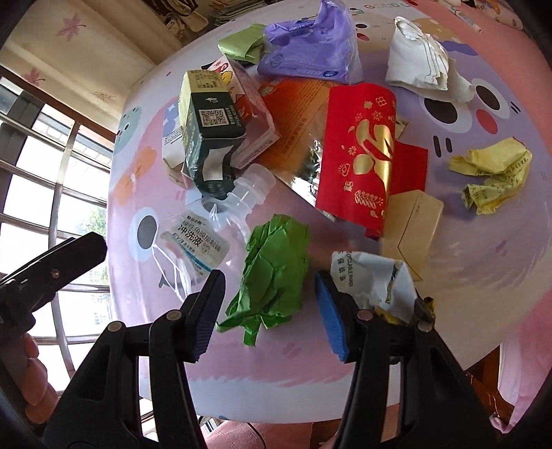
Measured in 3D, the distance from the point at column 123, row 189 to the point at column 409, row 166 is 37.2 cm.
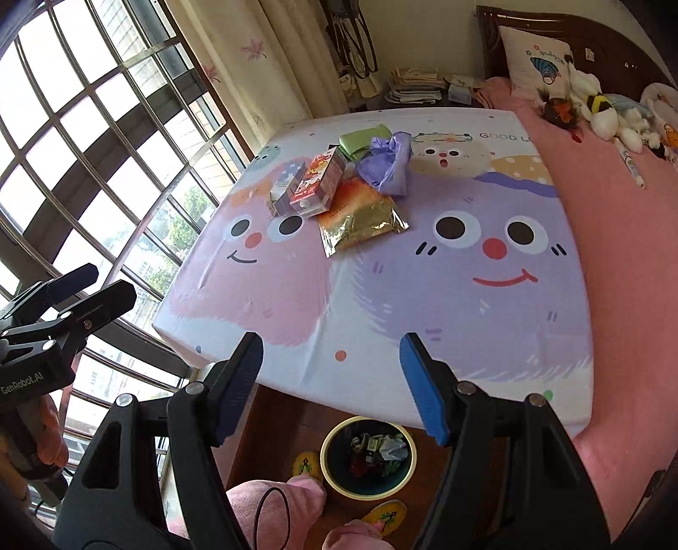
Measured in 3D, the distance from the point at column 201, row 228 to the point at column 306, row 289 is 58.1 cm.
